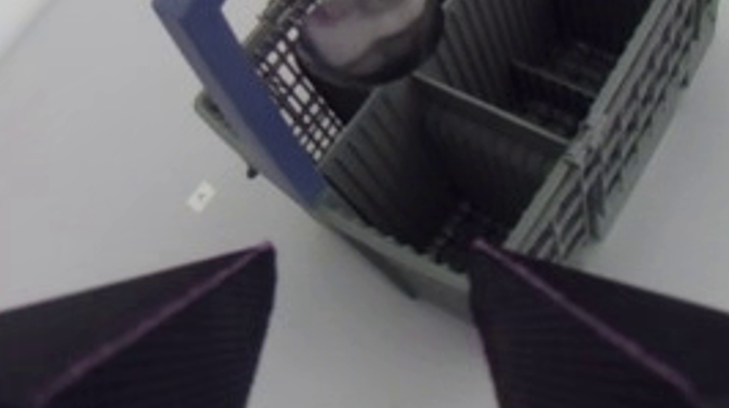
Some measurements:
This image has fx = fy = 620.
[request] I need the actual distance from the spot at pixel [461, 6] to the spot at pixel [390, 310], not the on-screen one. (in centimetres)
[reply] 15.5 centimeters
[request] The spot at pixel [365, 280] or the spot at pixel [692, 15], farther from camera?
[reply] The spot at pixel [365, 280]
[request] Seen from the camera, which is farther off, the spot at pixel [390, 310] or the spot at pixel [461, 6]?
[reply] The spot at pixel [390, 310]
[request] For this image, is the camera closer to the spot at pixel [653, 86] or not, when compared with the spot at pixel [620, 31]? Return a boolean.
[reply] True
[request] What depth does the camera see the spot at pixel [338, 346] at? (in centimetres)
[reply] 31.2 centimeters
